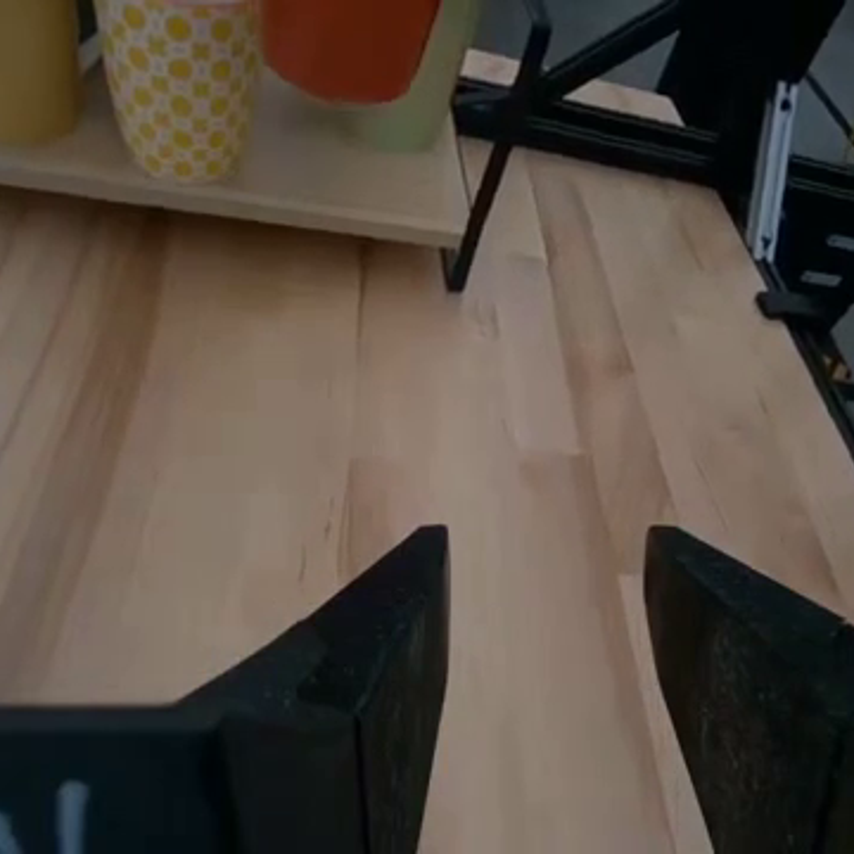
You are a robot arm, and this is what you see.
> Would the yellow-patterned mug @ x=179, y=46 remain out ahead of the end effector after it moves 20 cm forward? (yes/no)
yes
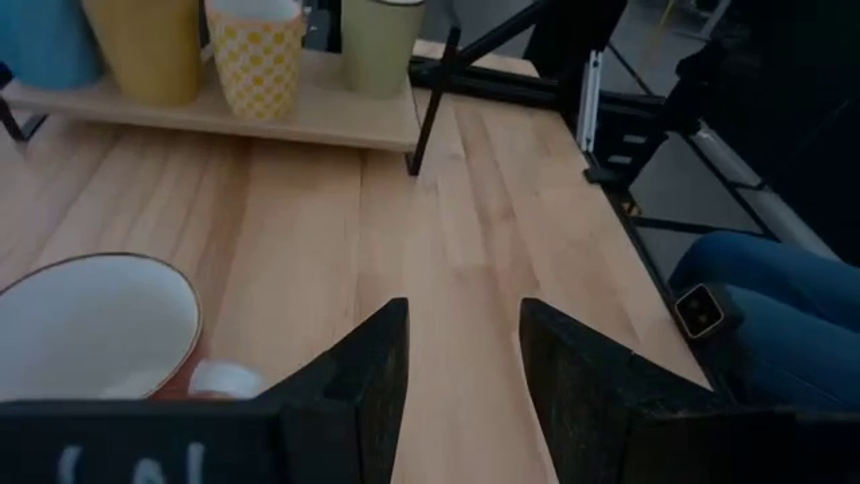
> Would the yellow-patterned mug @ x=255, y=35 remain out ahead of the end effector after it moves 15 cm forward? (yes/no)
yes
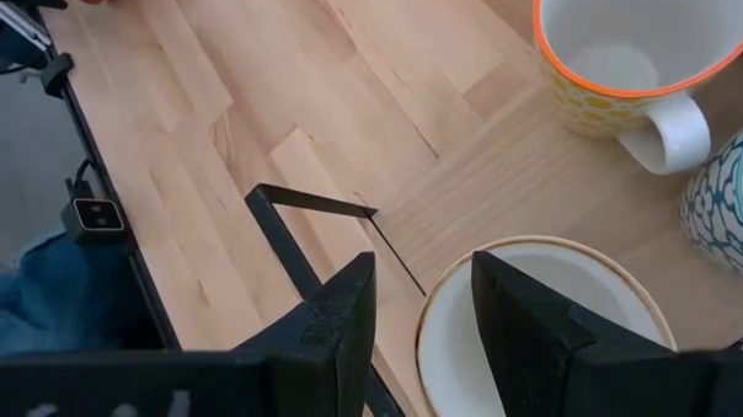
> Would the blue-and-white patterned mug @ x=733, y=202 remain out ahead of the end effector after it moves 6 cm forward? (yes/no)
no
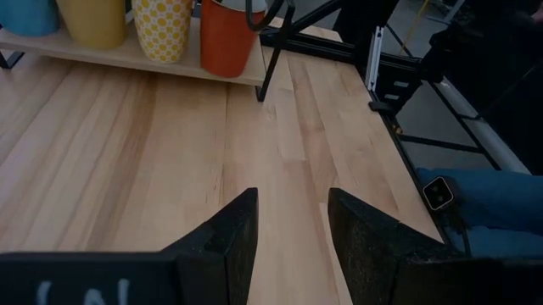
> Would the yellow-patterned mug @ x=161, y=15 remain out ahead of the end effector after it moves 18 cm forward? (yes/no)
yes
